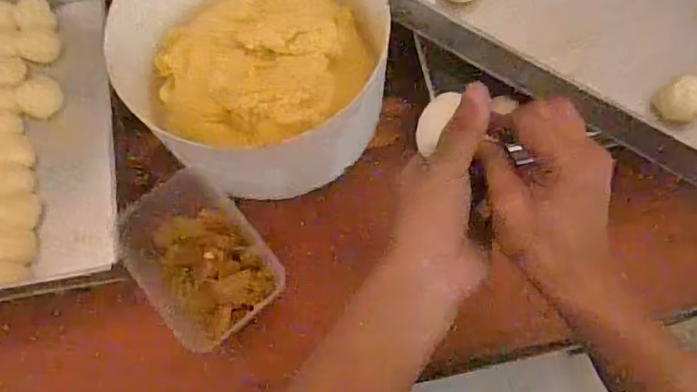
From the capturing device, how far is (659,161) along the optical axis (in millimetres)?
556

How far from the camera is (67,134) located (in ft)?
2.37

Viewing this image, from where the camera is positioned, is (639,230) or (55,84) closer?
(639,230)

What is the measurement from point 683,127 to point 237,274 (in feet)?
1.61

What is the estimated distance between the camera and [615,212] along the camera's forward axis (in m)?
0.59

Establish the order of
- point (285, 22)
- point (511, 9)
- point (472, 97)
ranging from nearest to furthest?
point (472, 97), point (285, 22), point (511, 9)

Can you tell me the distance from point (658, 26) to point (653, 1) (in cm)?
2.8

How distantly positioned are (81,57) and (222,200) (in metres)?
0.32

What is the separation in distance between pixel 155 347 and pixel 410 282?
33.9 cm

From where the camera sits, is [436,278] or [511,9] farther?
[511,9]

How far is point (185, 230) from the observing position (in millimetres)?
594

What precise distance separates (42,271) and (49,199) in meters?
0.09

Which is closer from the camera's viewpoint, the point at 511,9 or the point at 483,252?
the point at 483,252

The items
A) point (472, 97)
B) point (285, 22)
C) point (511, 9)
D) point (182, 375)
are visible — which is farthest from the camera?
point (511, 9)

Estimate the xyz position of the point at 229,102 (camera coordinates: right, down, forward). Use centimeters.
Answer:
(-12.8, -10.1, 61.4)

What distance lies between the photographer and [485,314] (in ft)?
1.10

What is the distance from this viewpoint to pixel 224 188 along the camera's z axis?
60.0 cm

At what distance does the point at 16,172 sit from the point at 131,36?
224mm

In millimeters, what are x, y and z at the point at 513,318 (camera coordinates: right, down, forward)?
(96, 72, 333)

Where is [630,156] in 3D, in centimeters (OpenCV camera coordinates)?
(28.4, -4.0, 57.6)

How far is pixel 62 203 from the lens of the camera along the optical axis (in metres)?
0.69

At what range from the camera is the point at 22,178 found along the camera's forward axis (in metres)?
0.69

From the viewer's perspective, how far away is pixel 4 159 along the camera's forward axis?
0.69 meters
